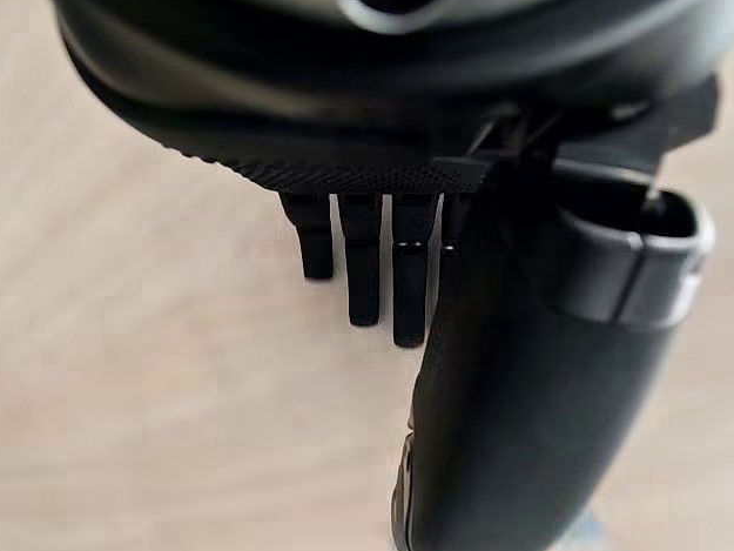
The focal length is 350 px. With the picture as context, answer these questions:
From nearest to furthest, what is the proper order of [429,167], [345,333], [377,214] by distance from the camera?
[429,167], [377,214], [345,333]

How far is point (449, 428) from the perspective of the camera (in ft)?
0.21

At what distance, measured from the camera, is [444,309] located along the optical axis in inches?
2.59

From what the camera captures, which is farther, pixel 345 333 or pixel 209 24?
pixel 345 333

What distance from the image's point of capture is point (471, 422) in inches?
2.31

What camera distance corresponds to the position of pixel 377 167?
0.206ft

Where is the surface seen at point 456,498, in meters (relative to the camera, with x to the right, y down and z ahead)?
(0.017, 0.044, 0.065)

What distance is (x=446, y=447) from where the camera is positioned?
0.211 feet

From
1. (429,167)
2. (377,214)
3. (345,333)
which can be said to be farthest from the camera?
(345,333)

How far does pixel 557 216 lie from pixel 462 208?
0.09m

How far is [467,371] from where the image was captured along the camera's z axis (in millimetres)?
58

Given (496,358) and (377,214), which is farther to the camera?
(377,214)

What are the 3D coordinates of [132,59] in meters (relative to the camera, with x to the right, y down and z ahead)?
(-0.031, -0.028, 0.048)

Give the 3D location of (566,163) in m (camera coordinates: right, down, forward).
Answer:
(0.027, -0.015, 0.047)

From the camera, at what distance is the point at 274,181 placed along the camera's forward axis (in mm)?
83

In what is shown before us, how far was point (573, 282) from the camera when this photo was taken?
4.5cm

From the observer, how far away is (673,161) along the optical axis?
6.20 inches

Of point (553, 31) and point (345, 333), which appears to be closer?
point (553, 31)

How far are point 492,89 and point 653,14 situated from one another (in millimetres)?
17

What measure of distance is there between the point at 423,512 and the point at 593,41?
8.6cm

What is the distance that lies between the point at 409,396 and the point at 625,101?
0.550ft

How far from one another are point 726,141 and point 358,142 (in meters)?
0.19

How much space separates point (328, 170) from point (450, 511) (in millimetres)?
71
